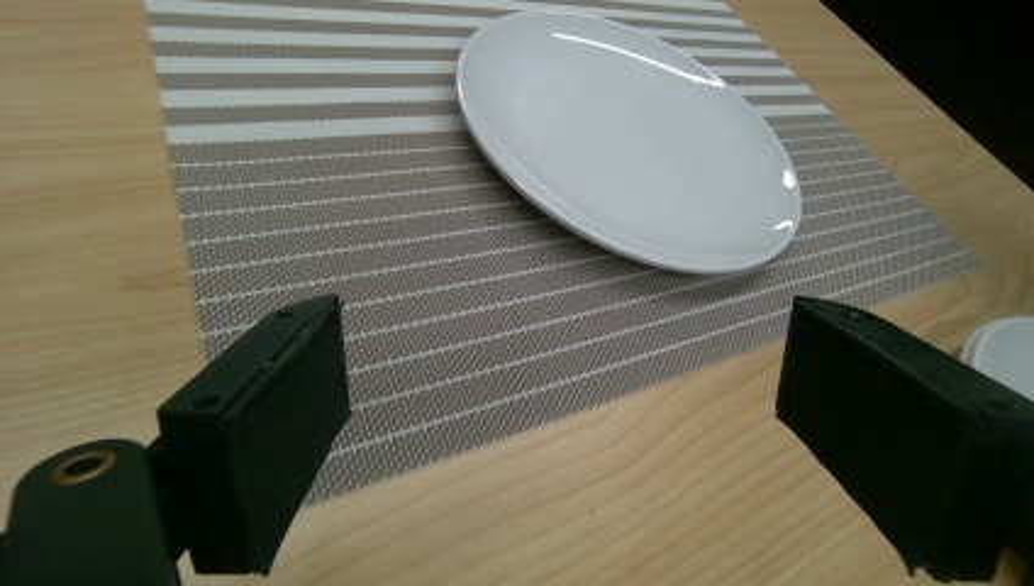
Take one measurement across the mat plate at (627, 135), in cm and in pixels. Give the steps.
Actual size ≈ 19.7 cm
Edges: (465, 44), (792, 240)
Size in pixels = √((792 - 465)² + (240 - 44)²) = 381 px
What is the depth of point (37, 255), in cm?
16.6
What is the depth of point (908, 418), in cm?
6.7
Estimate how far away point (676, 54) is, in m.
0.349
